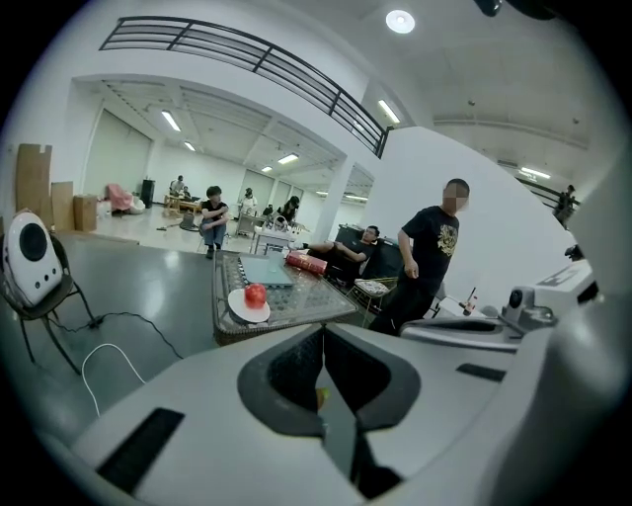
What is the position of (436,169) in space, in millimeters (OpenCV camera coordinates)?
(2142, -1490, 2045)

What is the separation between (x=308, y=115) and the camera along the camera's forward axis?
75.46 inches

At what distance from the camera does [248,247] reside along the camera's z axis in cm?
364.2

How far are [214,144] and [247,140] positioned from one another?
1.65 metres

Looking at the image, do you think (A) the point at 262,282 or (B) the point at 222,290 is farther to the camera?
(A) the point at 262,282

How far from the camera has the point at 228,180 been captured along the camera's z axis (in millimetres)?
5236

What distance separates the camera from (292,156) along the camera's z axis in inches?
130.03

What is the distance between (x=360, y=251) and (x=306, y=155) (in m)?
3.33

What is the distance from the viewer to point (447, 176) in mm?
1898

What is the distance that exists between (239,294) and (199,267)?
169.6 centimetres

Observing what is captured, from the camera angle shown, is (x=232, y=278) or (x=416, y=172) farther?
(x=416, y=172)

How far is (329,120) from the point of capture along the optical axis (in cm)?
210.4

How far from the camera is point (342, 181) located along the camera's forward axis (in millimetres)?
2743

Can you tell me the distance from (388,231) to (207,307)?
2.99 metres

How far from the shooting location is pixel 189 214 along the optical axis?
3296 mm

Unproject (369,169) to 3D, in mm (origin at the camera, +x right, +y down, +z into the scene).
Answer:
(1158, -1837, 2952)

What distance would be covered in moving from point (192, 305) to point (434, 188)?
368.2cm

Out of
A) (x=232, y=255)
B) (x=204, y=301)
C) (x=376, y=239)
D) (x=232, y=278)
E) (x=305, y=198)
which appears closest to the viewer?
(x=232, y=278)

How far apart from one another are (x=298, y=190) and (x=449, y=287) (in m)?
6.02

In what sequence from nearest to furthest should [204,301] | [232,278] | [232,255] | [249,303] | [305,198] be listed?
[249,303], [232,278], [232,255], [204,301], [305,198]

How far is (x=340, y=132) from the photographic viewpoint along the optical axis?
2.30 m

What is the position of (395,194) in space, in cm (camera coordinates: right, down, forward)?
(156.9, -117.4, 269.1)

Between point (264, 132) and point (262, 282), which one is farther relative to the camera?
point (264, 132)
